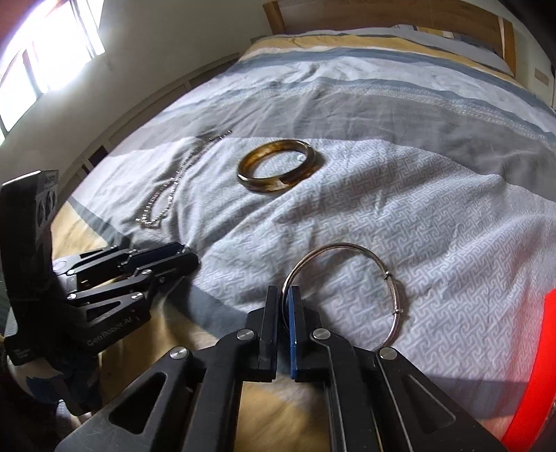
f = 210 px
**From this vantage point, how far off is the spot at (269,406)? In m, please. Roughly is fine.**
0.08 metres

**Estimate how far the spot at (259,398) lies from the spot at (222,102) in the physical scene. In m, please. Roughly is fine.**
0.52 metres

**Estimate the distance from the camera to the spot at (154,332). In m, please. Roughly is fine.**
0.13 metres

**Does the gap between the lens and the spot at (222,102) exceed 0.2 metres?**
Yes

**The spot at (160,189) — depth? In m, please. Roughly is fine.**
0.24 metres

